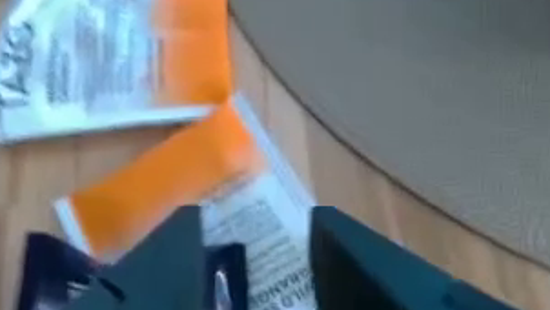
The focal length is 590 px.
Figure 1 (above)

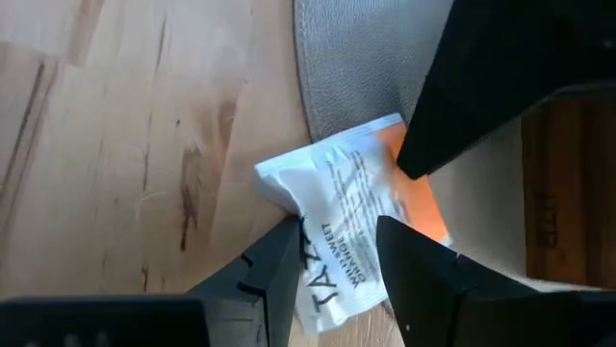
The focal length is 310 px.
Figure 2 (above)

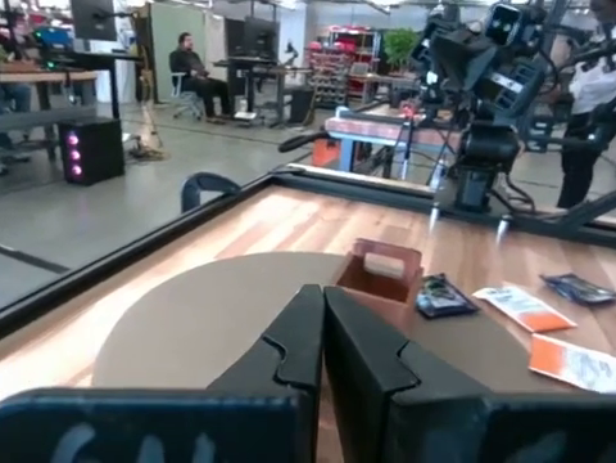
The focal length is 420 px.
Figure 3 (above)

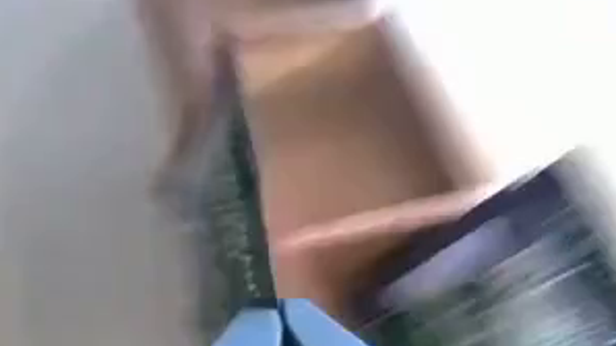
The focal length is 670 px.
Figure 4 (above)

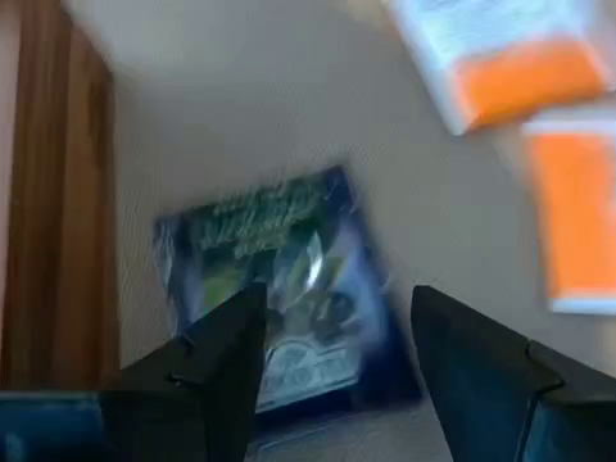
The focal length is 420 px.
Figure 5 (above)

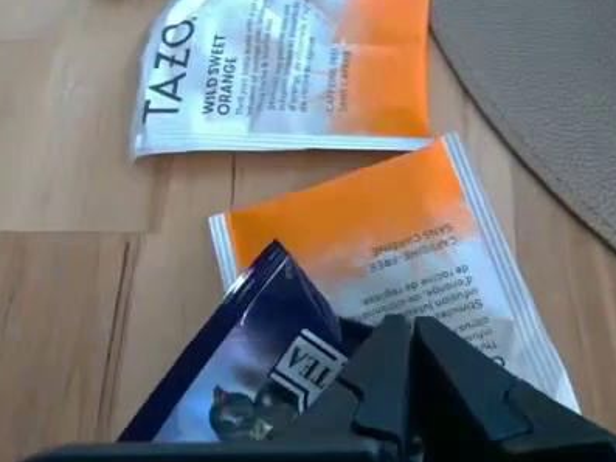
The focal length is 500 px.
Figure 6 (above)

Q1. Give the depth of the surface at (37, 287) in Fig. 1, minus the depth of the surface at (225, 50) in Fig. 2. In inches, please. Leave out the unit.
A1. 2.1

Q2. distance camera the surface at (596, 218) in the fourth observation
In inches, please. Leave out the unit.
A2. 6.8

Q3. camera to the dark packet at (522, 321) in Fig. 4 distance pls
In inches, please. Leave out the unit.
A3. 6.7

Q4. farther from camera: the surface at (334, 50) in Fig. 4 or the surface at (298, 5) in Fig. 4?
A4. surface at (298, 5) in Fig. 4

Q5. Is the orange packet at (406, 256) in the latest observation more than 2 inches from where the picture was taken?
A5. yep

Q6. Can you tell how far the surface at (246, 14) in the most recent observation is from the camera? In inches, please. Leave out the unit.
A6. 5.4

